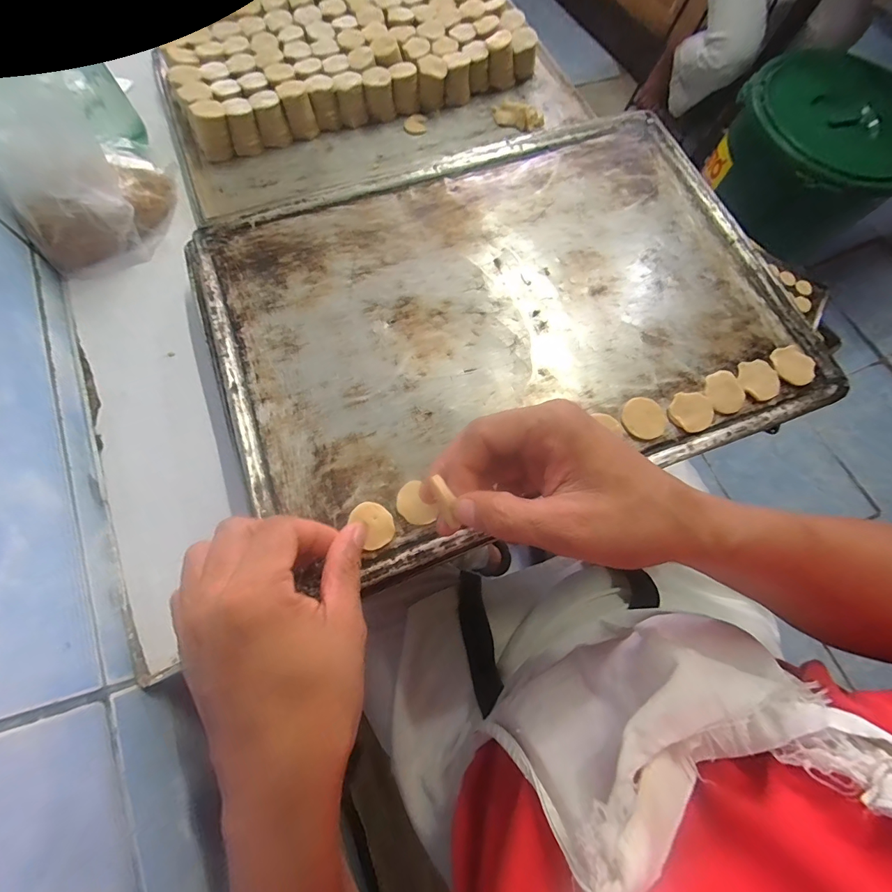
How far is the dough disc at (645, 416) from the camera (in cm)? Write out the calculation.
Edges: (621, 419), (668, 419)
Real span ≈ 3.5 cm
Span in pixels = 668 - 621 = 47 px
Focal length ≈ 400 px
Distance = focal length × real span / span in pixels = 400 × 3.5 / 47 = 29.8 cm
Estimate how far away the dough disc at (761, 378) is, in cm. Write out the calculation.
Edges: (737, 380), (780, 380)
Real span ≈ 3.2 cm
Span in pixels = 780 - 737 = 43 px
Distance = focal length × real span / span in pixels = 400 × 3.2 / 43 = 29.8 cm
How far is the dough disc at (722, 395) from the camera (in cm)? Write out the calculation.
Edges: (714, 372), (736, 413)
Real span ≈ 3.5 cm
Span in pixels = √((736 - 714)² + (413 - 372)²) = 47 px
Distance = focal length × real span / span in pixels = 400 × 3.5 / 47 = 29.8 cm
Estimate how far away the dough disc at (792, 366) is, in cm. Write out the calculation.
Edges: (772, 351), (812, 381)
Real span ≈ 3.9 cm
Span in pixels = √((812 - 772)² + (381 - 351)²) = 50 px
Distance = focal length × real span / span in pixels = 400 × 3.9 / 50 = 31.2 cm
